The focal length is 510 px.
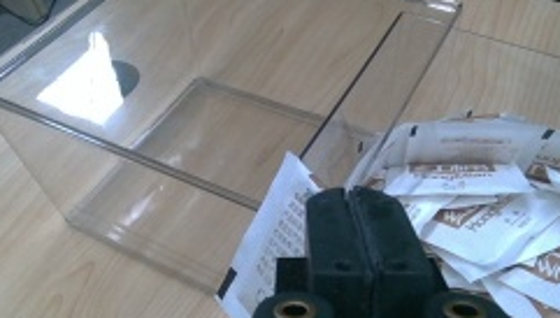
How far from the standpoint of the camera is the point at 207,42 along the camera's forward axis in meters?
0.373

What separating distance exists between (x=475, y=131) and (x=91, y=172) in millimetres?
188

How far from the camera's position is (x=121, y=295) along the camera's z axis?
0.926 feet

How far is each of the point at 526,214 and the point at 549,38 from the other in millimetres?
245

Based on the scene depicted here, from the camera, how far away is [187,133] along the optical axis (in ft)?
1.206

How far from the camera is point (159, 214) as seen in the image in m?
0.237

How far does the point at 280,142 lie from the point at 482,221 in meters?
0.161

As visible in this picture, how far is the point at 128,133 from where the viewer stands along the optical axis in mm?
365

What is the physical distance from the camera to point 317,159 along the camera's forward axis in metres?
0.203

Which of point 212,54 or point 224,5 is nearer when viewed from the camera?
point 224,5

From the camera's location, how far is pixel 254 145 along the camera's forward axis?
1.163ft

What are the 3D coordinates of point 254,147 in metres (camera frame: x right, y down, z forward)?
(-0.017, -0.008, 0.353)

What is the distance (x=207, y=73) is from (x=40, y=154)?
17.1 cm

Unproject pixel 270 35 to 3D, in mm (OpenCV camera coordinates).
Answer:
(-6, -80, 337)

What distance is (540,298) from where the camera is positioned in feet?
0.650

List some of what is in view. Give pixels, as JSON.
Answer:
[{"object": "white sachet", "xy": [270, 228]}]

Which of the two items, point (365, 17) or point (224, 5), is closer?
point (365, 17)
